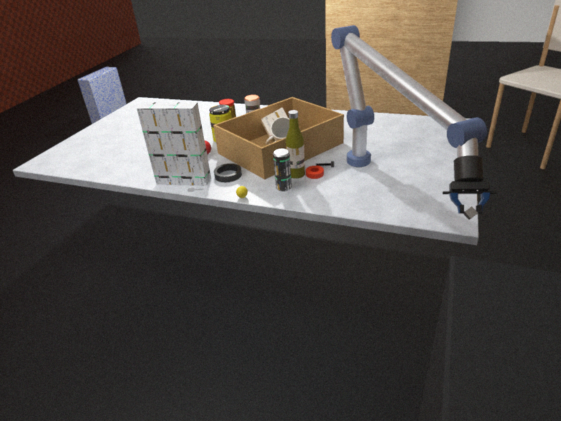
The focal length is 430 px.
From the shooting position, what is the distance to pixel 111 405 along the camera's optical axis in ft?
4.895

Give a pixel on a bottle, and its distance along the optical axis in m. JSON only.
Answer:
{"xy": [295, 146], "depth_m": 1.433}

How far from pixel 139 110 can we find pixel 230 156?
1.255 ft

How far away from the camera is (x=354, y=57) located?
55.91 inches

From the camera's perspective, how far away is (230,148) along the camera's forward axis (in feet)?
5.285

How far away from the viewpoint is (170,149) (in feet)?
4.722

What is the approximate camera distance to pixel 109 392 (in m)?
1.534

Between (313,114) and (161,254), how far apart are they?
1039 mm

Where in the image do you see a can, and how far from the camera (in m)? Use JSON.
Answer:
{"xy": [282, 170], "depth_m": 1.385}

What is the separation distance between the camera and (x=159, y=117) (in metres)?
1.380

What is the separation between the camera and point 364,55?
1340 millimetres

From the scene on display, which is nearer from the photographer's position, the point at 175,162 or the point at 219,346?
the point at 175,162

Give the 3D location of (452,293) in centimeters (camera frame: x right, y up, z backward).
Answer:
(18.1, -8.7, -45.3)

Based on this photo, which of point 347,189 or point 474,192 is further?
point 347,189

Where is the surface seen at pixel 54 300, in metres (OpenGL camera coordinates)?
(-1.019, -0.406, -1.943)

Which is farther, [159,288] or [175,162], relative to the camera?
[159,288]

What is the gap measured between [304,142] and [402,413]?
0.972 m

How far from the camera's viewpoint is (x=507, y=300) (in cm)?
43.9

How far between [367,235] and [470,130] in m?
1.148
